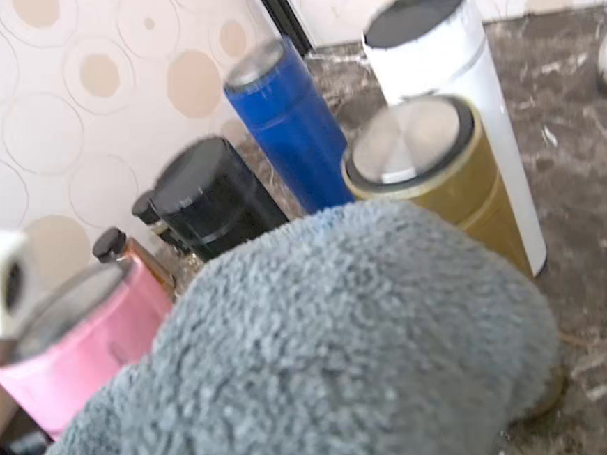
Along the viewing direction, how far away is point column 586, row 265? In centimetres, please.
36.7 cm
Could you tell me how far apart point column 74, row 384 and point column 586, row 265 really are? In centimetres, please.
36.1 cm
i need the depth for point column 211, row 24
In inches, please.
30.8 in
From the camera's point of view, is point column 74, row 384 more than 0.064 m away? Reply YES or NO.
YES
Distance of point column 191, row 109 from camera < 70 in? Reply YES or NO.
YES
